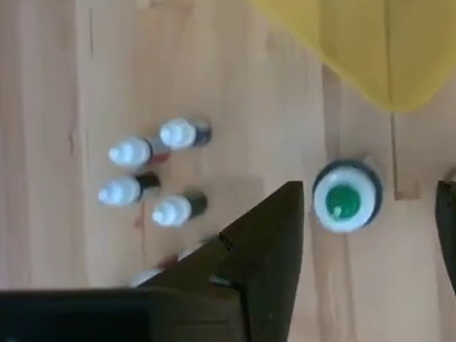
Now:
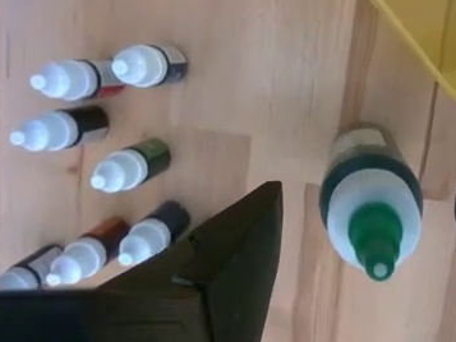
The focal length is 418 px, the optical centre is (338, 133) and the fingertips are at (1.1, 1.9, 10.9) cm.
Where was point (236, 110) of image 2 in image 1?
[250, 158]
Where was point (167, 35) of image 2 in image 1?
[195, 111]
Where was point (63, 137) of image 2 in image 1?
[131, 192]
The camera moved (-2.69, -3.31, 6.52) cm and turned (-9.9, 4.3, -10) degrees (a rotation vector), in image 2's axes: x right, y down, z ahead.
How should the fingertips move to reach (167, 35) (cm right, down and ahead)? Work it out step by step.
In image 1: (195, 111)
Lens distortion: small
Corrected for the turn = (195, 111) rotated by (9.9, -4.3, 10) degrees = (167, 7)
Parallax in y = 7 − 35 = -28 px
Pixels from centre = 7 − 133 = -126 px
Depth = (focal length × move down − pixels from centre × move ahead) / parallax = (418 × (-3.31) − (-126) × 6.52) / (-28) = (-1383.58 − (-821.52)) / (-28) = -562.06 / (-28) = 20.1 cm
Right of the camera = (x − centre x) × depth / focal length = (167 − 338) × 20.1 / 418 = -8.2 cm
Down from the camera = (y − centre y) × depth / focal length = (35 − 133) × 20.1 / 418 = -4.7 cm
Offset = (right, down, depth) − fingertips = (-8.2, -4.7, 20.1) − (1.1, 1.9, 10.9) = (-9.3, -6.6, 9.2) cm
Between the fingers? no
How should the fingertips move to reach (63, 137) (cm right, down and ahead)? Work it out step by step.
In image 1: (131, 192)
Lens distortion: small
Corrected for the turn = (131, 192) rotated by (9.9, -4.3, 10) degrees = (90, 80)
Parallax in y = 80 − 137 = -57 px
Pixels from centre = 80 − 133 = -53 px
Depth = (focal length × move down − pixels from centre × move ahead) / parallax = (418 × (-3.31) − (-53) × 6.52) / (-57) = (-1383.58 − (-345.56)) / (-57) = -1038.02 / (-57) = 18.2 cm
Right of the camera ≈ -12.2 cm
Down from the camera ≈ 0.2 cm
Offset = (right, down, depth) − fingertips = (-12.2, 0.2, 18.2) − (1.1, 1.9, 10.9) = (-13.3, -1.7, 7.3) cm
Between the fingers? no
